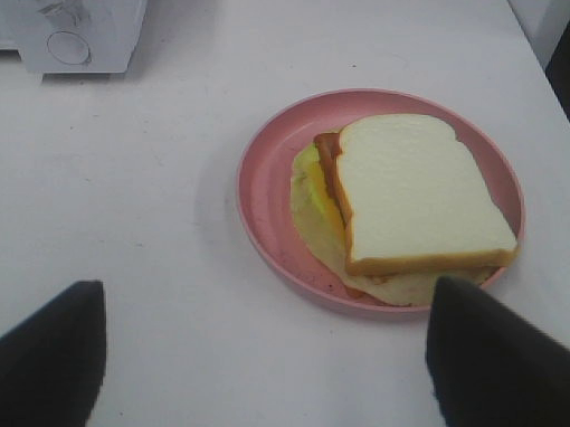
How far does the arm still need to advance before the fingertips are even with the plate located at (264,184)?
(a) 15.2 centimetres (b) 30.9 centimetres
b
